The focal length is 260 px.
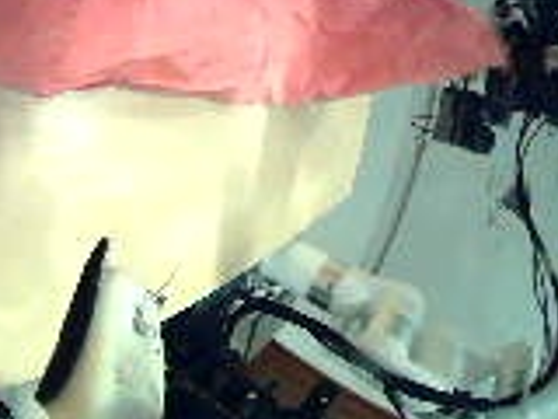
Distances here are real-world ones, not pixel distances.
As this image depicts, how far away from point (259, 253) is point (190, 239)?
0.590ft

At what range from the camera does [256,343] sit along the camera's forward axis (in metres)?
1.40

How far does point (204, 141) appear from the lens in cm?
22.6

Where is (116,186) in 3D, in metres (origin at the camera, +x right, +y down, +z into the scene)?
(-0.116, -0.013, 0.168)

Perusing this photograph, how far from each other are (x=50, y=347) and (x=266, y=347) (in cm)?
168.8

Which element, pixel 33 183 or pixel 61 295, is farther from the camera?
pixel 61 295

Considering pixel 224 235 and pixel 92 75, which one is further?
pixel 224 235

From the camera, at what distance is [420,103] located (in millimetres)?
998

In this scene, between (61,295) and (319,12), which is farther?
(319,12)

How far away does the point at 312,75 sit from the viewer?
28.4cm

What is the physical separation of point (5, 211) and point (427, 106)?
1245 mm

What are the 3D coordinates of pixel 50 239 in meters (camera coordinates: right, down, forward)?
(-0.150, 0.029, 0.137)

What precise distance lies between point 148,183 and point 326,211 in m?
0.52

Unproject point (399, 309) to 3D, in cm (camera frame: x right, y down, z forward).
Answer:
(20.6, 16.8, 43.8)

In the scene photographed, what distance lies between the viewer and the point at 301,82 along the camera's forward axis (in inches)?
11.11

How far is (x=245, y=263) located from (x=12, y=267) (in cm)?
31.5

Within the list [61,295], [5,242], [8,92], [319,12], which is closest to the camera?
[8,92]

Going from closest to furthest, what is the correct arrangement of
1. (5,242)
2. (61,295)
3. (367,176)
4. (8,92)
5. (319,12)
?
1. (8,92)
2. (5,242)
3. (61,295)
4. (319,12)
5. (367,176)

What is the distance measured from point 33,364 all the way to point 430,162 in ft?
4.20

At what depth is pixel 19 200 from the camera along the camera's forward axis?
109 millimetres

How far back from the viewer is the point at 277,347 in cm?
166.8

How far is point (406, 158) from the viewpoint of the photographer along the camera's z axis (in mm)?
1108

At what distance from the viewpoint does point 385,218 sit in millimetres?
1241
